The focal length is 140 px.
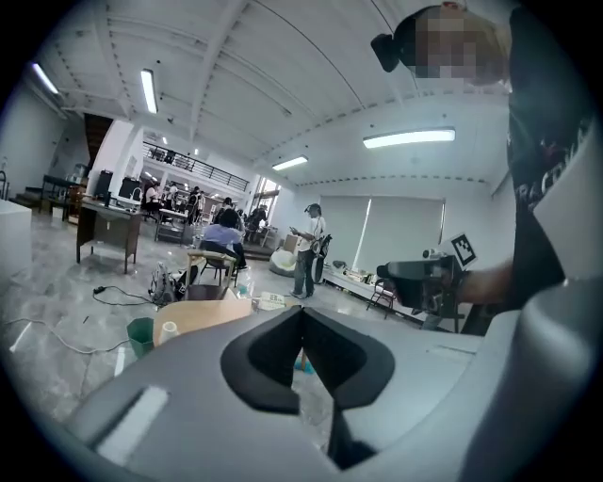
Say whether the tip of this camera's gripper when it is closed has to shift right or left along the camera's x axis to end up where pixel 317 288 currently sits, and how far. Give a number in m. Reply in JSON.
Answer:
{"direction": "right", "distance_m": 0.379}

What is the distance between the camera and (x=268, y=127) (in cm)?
232.6

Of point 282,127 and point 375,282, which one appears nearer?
point 282,127

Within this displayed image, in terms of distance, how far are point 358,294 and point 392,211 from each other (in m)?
2.143

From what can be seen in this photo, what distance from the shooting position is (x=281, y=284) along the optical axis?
9.179ft

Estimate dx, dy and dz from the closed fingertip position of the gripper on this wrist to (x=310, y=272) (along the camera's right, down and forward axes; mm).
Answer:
(169, 549, 2351)

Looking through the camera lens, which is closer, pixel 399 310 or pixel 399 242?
pixel 399 310

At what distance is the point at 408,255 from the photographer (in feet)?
8.714

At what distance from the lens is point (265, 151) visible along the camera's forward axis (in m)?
3.282

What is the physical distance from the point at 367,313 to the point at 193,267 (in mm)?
2910

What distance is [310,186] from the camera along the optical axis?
4.846m

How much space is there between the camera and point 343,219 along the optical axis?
394.8 cm

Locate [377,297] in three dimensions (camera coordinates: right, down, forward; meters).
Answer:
(1.675, 1.299, 2.745)

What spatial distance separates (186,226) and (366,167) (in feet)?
15.578

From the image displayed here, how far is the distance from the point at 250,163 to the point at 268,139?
1497mm

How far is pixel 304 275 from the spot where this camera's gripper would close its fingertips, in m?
2.416

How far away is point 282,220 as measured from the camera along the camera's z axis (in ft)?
18.515

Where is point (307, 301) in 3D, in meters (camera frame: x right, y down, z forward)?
(0.127, 1.117, 2.379)

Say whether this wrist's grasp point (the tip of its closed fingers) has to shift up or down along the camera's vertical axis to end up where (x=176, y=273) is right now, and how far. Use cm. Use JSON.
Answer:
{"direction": "down", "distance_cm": 47.6}

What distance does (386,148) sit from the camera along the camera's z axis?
2.022 metres

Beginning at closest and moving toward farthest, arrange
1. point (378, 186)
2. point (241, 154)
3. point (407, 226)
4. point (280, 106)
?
point (280, 106) < point (407, 226) < point (378, 186) < point (241, 154)

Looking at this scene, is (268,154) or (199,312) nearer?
(199,312)

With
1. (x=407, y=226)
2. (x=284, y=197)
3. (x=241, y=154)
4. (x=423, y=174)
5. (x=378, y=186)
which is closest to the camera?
(x=423, y=174)

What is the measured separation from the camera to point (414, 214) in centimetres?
266.9

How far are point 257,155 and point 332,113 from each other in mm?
2624

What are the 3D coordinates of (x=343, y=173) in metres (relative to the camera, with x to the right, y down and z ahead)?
(1.140, -1.723, 3.493)

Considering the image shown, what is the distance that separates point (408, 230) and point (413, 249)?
1.427 feet
